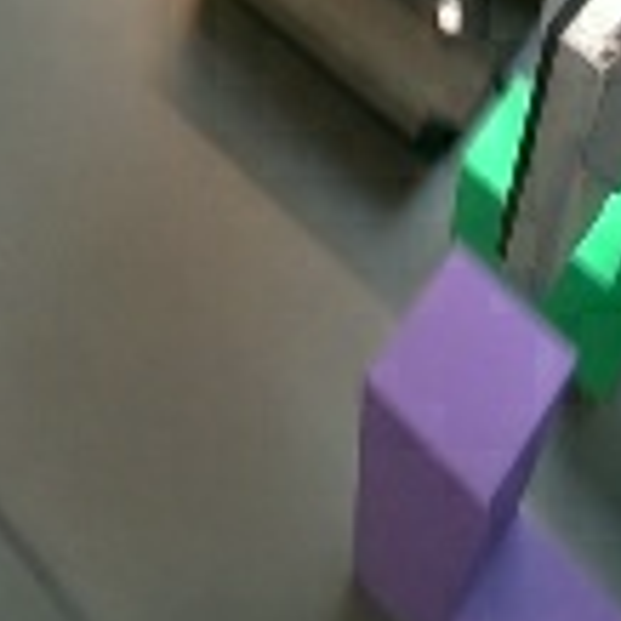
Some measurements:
Which object, the surface at (196, 618) or the surface at (116, 139), has more distance to the camera?
surface at (116, 139)
What's the camera's distance to the surface at (145, 452) (mm)? Leave out the unit.
278
What's the distance to the surface at (430, 94) from the camera position (mm)? Leave out the unit.
315
Compute the depth of the surface at (287, 327) in camera coordinates. (Unit: mm) Leave out the unit.
292
Is the surface at (242, 213) less than 600mm from the camera? Write 1 for yes and 0 for no.
1
So is the surface at (94, 544) further from the camera than 140mm, would you say? Write 1 for yes and 0 for no.
1
How far from the surface at (242, 213) is the surface at (116, 139) (mm)? Leave out the unit.
53
